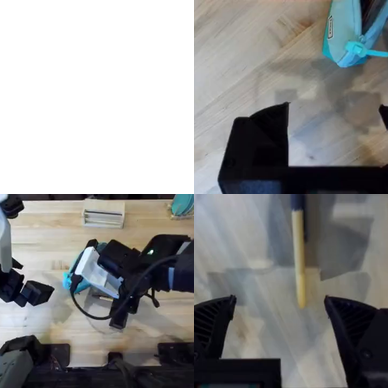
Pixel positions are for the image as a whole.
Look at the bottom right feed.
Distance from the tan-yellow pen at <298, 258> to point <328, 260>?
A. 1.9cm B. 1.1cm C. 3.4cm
C
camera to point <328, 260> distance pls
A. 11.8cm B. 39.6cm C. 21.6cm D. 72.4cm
C
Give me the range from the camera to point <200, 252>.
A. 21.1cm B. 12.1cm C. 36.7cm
A
